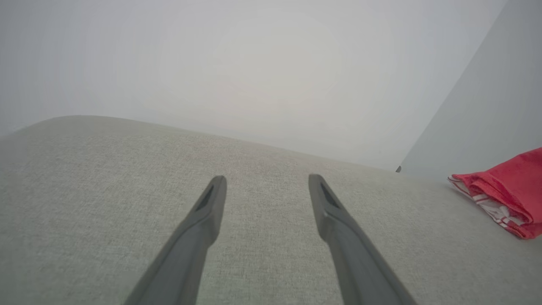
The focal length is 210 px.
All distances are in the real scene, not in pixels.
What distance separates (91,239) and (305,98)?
1.657ft

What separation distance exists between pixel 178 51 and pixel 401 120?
629mm

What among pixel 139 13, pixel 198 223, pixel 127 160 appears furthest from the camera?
pixel 139 13

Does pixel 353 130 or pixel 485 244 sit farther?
pixel 353 130

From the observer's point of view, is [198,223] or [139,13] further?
[139,13]

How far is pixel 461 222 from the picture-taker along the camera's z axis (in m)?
0.295

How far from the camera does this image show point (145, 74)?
517mm

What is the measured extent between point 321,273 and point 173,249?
0.159 metres

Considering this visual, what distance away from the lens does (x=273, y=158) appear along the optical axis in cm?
33.3

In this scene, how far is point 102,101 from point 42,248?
1.736 feet

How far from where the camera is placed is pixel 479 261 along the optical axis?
0.235 meters

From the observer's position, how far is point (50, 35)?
46.1cm

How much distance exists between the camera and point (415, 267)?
0.207 meters

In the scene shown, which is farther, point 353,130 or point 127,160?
point 353,130

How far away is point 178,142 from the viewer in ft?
1.032

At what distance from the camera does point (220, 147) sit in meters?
0.329

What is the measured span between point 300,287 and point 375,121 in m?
0.551

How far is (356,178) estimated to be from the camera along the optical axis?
0.332m

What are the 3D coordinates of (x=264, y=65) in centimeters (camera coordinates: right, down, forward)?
(-1.4, -19.7, 51.2)

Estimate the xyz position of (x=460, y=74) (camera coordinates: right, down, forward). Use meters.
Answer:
(0.508, -0.190, 0.535)

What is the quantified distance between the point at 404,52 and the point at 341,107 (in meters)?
0.195

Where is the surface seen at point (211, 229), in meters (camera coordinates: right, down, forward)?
(-0.022, 0.032, 0.080)

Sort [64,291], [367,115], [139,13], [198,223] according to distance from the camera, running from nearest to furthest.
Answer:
[198,223] < [64,291] < [139,13] < [367,115]
